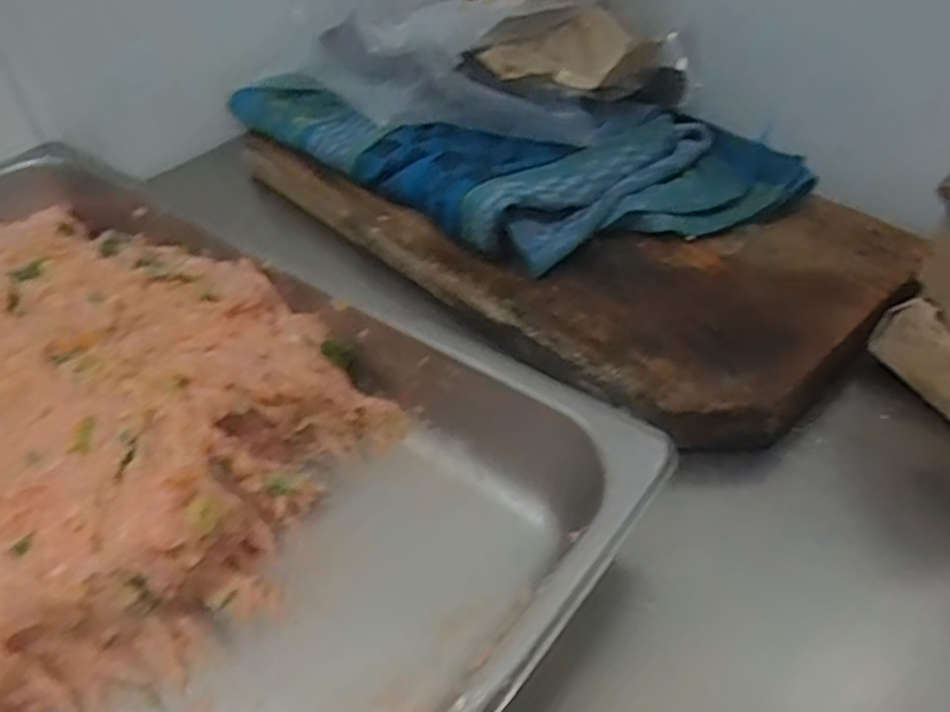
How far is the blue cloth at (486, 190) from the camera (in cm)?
55.5
